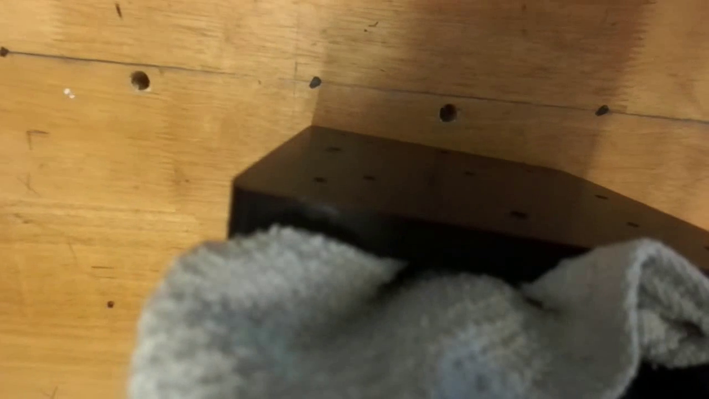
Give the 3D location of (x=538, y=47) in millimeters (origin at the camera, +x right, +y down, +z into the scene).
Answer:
(90, -76, 200)

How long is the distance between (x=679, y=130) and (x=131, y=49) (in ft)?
0.93

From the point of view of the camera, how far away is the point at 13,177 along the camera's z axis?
0.23 metres

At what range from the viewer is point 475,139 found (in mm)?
213

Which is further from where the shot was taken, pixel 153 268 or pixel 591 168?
pixel 153 268

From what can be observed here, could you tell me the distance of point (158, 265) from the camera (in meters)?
0.24

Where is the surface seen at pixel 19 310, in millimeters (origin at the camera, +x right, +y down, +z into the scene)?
(-207, 67, 249)

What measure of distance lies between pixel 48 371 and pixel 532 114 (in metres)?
0.33

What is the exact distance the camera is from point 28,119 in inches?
8.54

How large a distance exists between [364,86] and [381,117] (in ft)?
0.06

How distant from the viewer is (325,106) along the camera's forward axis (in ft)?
0.69

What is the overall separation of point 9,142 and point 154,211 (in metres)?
0.08

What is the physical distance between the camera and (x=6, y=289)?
0.25 m

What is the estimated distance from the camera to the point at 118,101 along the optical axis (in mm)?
213

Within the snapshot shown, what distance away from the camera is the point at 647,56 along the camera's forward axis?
20.0cm

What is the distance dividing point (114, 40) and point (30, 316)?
0.582 ft

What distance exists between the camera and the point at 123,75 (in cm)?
20.9

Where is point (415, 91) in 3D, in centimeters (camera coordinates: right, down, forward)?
(3.0, -5.6, 20.8)

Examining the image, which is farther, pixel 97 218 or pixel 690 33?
pixel 97 218
